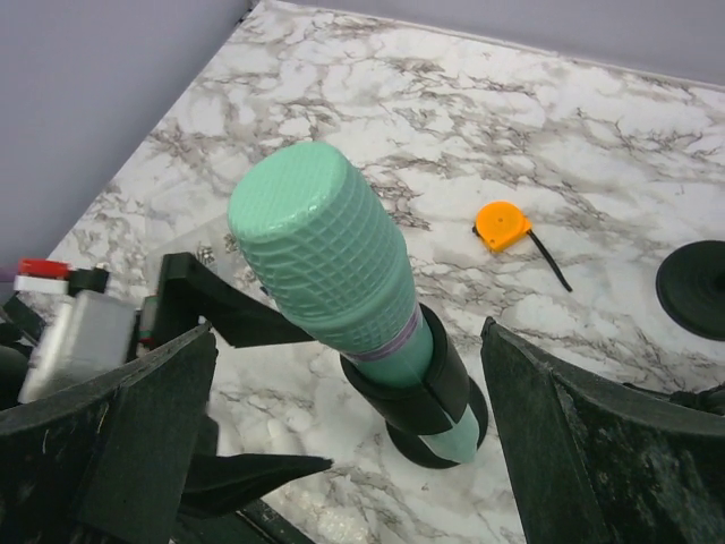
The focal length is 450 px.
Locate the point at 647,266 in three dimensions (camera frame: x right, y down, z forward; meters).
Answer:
(0.315, -0.008, 0.492)

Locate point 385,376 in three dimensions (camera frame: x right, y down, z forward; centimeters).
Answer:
(0.8, 3.9, 17.1)

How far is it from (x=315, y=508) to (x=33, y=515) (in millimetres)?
462

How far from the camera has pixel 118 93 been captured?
0.754 metres

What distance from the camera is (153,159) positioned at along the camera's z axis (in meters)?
0.754

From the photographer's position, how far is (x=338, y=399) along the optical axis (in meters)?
0.516

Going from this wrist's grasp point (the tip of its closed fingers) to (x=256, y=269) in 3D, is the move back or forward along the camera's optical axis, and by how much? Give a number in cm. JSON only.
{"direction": "back", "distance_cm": 3.2}

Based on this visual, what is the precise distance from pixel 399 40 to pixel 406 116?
16.7 cm

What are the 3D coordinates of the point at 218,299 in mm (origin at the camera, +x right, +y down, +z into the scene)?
(-96, 16, 289)

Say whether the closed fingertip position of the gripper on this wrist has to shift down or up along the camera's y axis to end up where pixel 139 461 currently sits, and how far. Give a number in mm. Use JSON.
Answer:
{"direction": "down", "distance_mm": 21}

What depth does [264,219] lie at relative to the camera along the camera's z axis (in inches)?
4.24

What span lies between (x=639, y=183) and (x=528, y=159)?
13.4cm

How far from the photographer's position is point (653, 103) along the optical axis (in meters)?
0.572

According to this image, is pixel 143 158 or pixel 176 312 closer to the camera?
pixel 176 312

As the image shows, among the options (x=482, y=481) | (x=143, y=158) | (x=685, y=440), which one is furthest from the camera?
(x=143, y=158)

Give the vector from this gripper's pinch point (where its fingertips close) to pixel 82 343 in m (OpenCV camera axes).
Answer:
(-0.114, 0.010, 0.037)

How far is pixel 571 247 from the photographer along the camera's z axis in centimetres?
52.2

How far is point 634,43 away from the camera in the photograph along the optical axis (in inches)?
23.01

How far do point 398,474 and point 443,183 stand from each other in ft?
1.200

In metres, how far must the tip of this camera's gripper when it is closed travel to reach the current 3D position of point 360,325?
0.019

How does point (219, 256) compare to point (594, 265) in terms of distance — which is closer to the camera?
point (594, 265)

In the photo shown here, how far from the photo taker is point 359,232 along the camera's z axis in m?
0.115

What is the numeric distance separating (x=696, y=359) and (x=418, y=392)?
413mm

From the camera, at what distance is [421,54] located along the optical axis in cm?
70.5

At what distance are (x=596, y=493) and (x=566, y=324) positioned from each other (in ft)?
1.487

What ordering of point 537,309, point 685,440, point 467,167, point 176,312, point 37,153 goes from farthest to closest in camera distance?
point 37,153 > point 467,167 > point 537,309 > point 176,312 > point 685,440

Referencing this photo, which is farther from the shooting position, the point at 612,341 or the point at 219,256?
the point at 219,256
